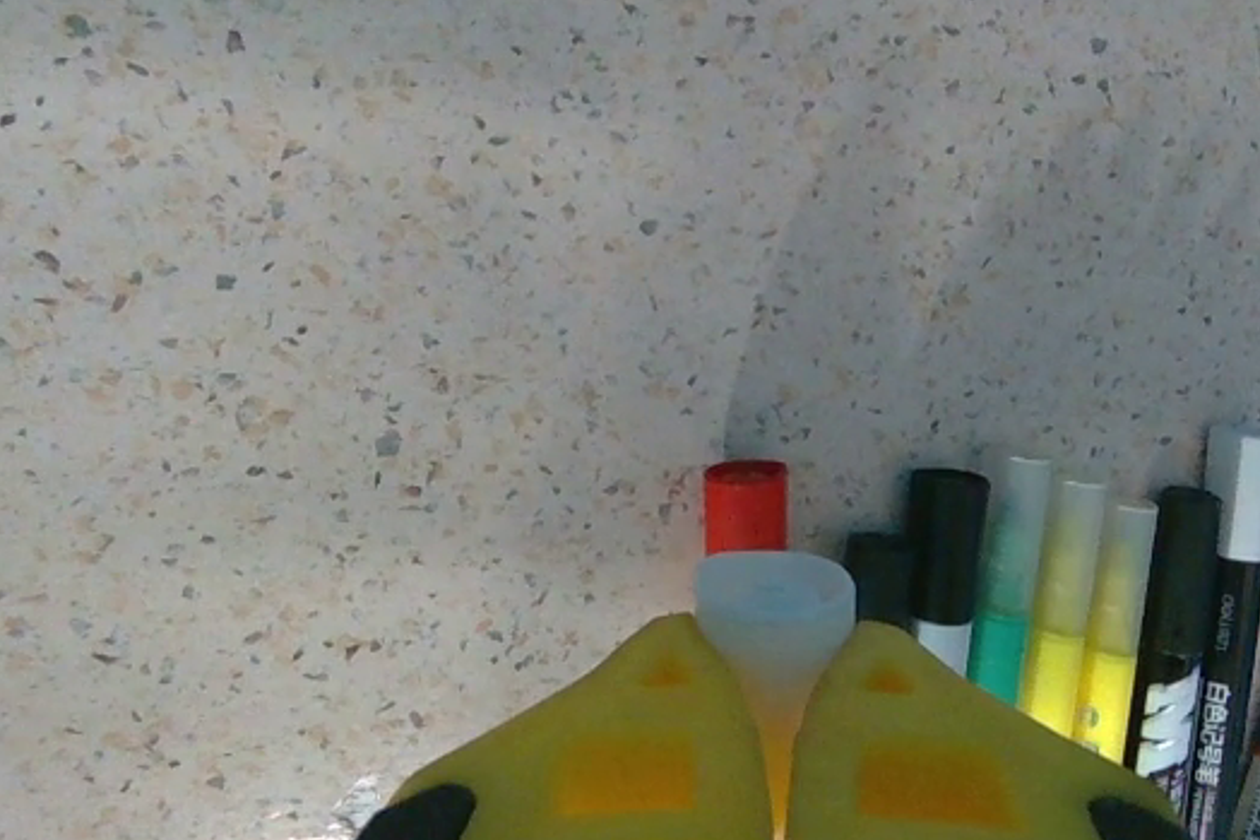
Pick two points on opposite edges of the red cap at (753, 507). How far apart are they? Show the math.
True span ≈ 1.6 cm
Edges: (703, 507), (787, 507)
Span in pixels = 787 − 703 = 84 px
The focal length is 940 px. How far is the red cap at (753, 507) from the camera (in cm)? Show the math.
Depth = focal length × true span ÷ span in pixels = 940 × 1.6 ÷ 84 = 17.9 cm
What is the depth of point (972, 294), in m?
0.21
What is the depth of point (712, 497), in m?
0.18
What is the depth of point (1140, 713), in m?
0.22
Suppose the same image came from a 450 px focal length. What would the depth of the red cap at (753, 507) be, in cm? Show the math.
Depth = focal length × true span ÷ span in pixels = 450 × 1.6 ÷ 84 = 8.6 cm
